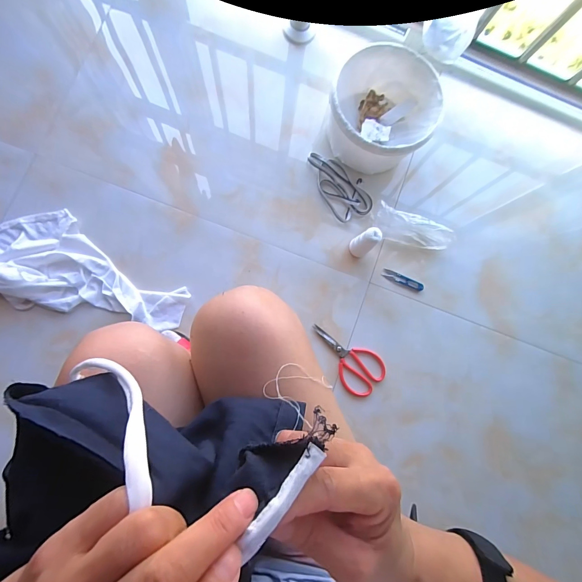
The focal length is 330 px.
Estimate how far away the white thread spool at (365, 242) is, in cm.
71.2
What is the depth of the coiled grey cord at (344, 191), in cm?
77.7
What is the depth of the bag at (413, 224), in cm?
76.7
